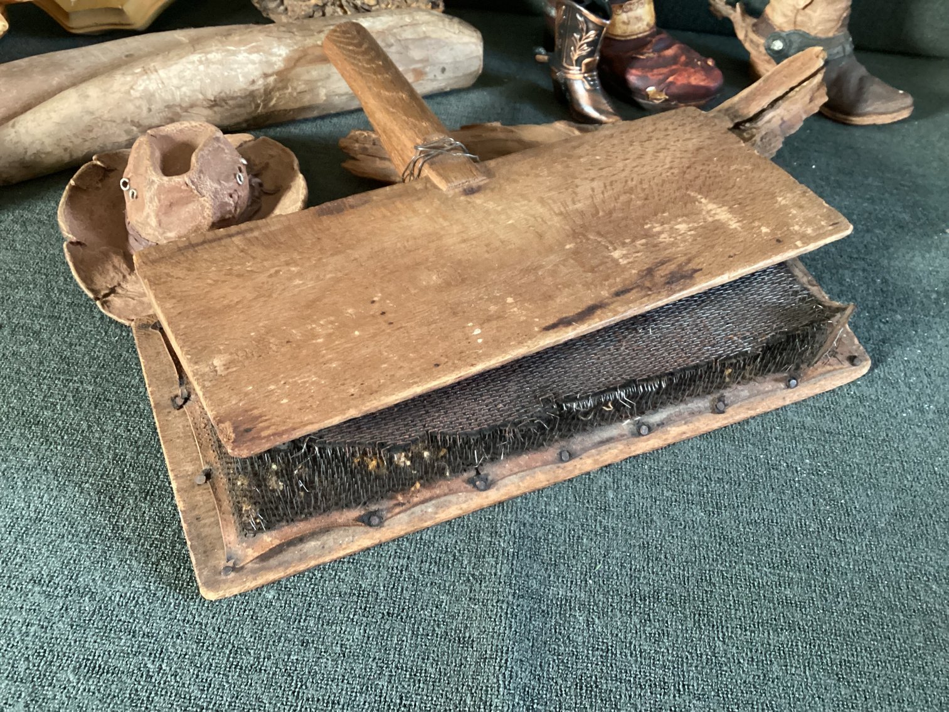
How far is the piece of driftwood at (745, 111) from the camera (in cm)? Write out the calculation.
Endpoints: (356, 175), (826, 89)
Actual size ≈ 22.6 cm
Size in the image = √((826 − 356)² + (175 − 89)²) = 478 px
Focal length ≈ 850 px
Distance = focal length × actual size ÷ size in the image = 850 × 22.6 ÷ 478 = 40.2 cm
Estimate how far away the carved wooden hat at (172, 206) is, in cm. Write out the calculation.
Endpoints: (77, 282), (279, 142)
Actual size ≈ 11.7 cm
Size in the image = √((279 − 77)² + (282 − 142)²) = 246 px
Distance = focal length × actual size ÷ size in the image = 850 × 11.7 ÷ 246 = 40.4 cm
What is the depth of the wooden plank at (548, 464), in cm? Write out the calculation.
Endpoints: (139, 357), (870, 367)
Actual size ≈ 32.4 cm
Size in the image = √((870 − 139)² + (367 − 357)²) = 731 px
Distance = focal length × actual size ÷ size in the image = 850 × 32.4 ÷ 731 = 37.7 cm
